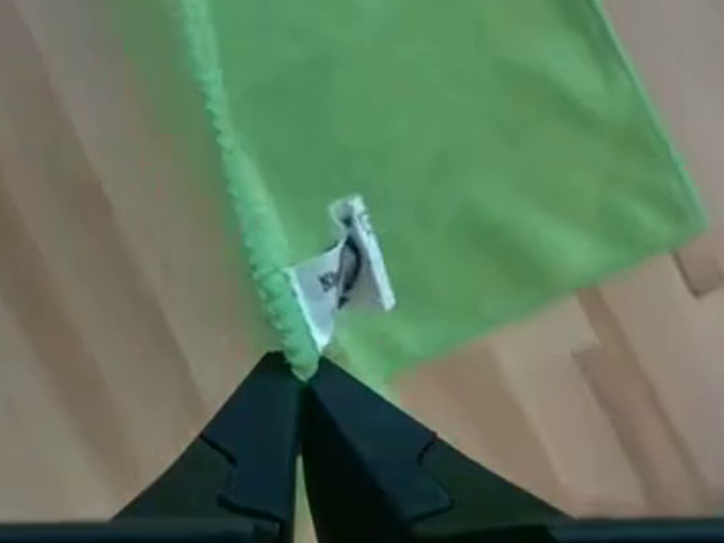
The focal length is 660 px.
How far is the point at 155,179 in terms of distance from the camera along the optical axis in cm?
30.9

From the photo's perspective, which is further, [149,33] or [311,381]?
[149,33]

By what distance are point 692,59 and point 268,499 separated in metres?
0.31

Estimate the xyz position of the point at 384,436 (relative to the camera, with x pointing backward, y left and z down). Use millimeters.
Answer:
(-78, -2, 19)

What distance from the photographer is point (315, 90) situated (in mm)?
308

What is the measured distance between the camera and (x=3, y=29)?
30.2cm

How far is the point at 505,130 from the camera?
31.1 cm

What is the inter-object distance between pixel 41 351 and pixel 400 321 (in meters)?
0.18

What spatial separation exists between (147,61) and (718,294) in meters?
0.28

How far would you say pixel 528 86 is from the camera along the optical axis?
31.0 cm

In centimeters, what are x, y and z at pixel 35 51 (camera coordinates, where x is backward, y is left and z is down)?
(-30.3, 16.1, -11.0)

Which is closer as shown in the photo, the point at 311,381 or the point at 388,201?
the point at 311,381

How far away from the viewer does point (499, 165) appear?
312 mm

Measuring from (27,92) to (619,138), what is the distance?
0.917ft

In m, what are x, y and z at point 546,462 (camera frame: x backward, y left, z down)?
(-0.321, -0.083, 0.088)

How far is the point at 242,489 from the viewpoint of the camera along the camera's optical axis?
0.205 ft

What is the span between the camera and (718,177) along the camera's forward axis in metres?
0.32

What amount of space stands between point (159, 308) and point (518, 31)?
8.26 inches

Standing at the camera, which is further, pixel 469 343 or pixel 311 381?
pixel 469 343

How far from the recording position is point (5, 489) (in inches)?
12.44

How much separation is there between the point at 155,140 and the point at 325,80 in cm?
8.6
